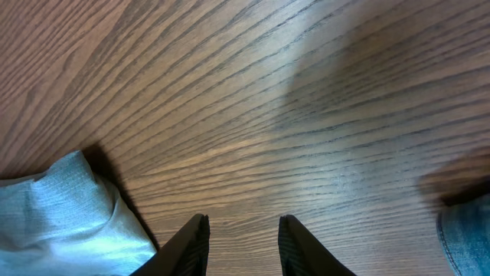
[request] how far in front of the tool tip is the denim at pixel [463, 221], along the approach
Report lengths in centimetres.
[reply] 3.4 centimetres
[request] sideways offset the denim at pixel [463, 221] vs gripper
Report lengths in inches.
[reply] 4.8 inches right
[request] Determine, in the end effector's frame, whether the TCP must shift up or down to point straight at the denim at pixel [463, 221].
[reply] down
